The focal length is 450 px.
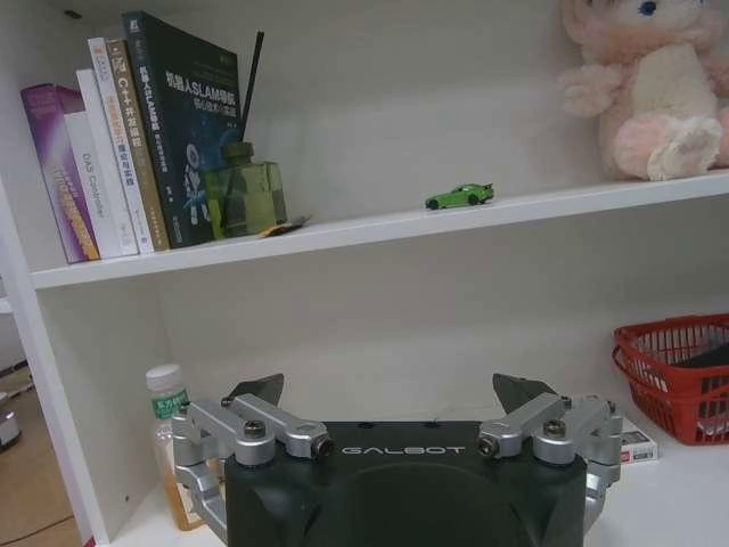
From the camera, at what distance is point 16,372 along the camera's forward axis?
3970mm

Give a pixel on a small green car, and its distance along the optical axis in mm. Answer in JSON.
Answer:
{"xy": [461, 197], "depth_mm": 524}

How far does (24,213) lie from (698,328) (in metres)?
0.936

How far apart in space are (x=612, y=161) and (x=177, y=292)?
670 millimetres

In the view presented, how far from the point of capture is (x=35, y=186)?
0.512 metres

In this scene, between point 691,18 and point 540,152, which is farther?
point 540,152

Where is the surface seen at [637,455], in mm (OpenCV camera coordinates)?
(341, 221, 559)

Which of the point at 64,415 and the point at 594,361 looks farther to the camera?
the point at 594,361

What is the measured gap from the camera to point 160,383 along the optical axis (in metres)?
0.536

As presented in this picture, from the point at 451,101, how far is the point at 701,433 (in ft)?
1.831

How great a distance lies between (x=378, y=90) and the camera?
0.658 meters

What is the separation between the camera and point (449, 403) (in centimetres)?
75.0

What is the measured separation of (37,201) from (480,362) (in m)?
0.649

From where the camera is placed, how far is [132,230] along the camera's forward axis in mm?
527

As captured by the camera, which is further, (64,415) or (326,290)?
(326,290)

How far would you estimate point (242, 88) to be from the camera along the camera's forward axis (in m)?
0.667

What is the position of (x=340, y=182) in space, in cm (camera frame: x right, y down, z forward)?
(-4.0, -14.8, 68.7)

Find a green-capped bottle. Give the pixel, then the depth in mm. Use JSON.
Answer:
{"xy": [168, 401], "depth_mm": 540}

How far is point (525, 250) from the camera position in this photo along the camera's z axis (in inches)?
27.34
